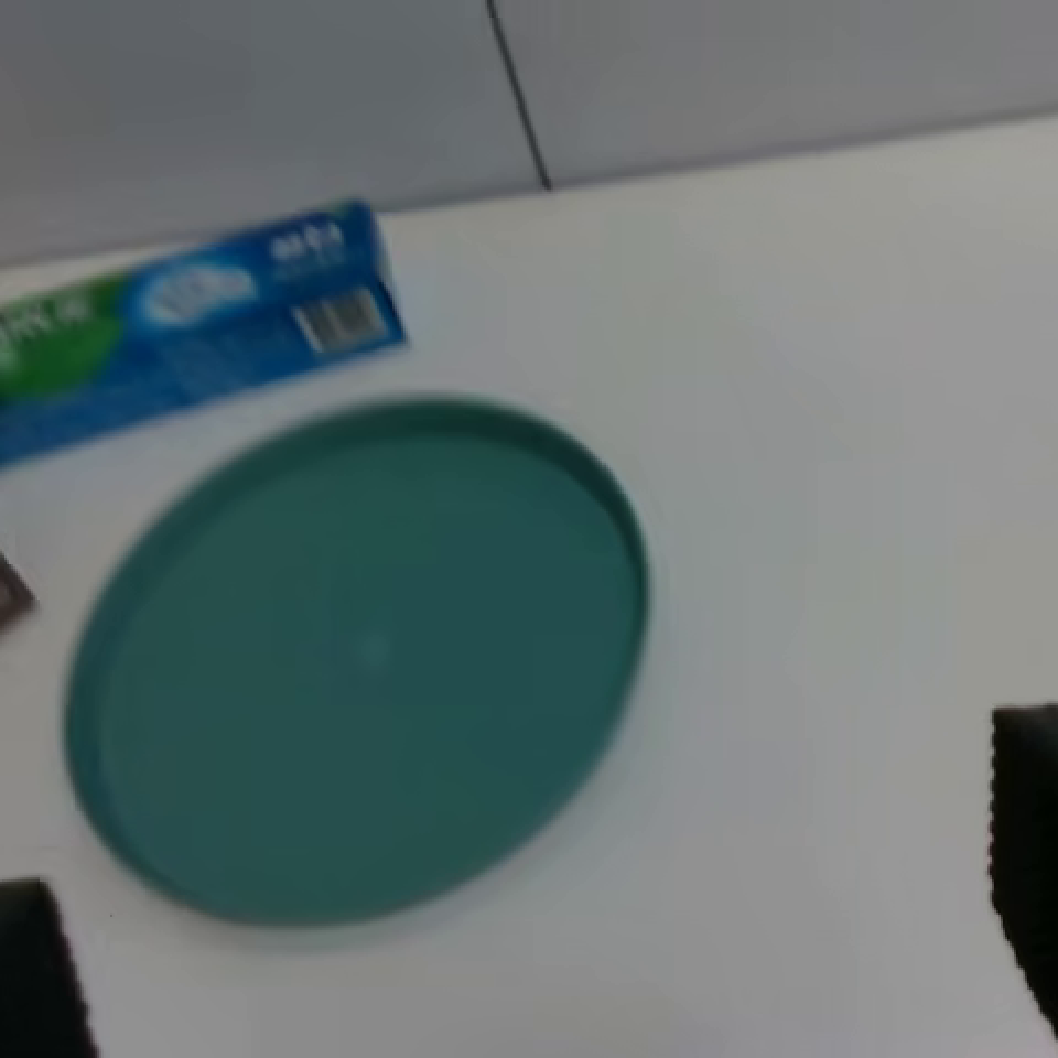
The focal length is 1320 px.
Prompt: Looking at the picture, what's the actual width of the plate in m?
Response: About 0.203 m.

